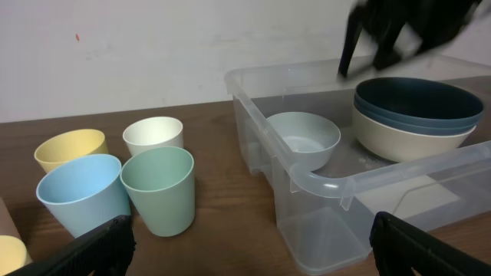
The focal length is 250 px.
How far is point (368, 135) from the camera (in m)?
0.374
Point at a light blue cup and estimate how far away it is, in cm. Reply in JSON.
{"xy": [75, 190], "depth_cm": 28.2}
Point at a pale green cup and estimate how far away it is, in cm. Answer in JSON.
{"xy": [157, 175], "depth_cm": 31.0}
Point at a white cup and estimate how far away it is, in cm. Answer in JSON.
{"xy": [156, 133], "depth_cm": 36.5}
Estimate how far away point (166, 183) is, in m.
0.317
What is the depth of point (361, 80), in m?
0.440
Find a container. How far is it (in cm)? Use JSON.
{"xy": [432, 190], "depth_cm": 21.7}
